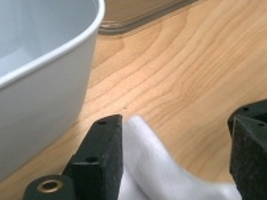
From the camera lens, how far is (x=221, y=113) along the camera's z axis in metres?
0.310

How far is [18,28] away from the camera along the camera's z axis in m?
0.294

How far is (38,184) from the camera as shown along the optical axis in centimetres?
7.2

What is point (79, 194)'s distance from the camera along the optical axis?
0.077 m

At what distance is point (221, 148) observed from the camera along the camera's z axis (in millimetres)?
283

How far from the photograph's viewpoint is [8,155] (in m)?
0.201

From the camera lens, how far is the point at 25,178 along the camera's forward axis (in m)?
0.220

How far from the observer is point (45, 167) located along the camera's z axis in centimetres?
22.9

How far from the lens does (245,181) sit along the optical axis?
0.299 feet

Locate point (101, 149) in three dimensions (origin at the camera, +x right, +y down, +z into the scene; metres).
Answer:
(-0.009, 0.014, 0.083)

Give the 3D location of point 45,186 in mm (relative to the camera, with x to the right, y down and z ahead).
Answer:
(-22, 22, 72)
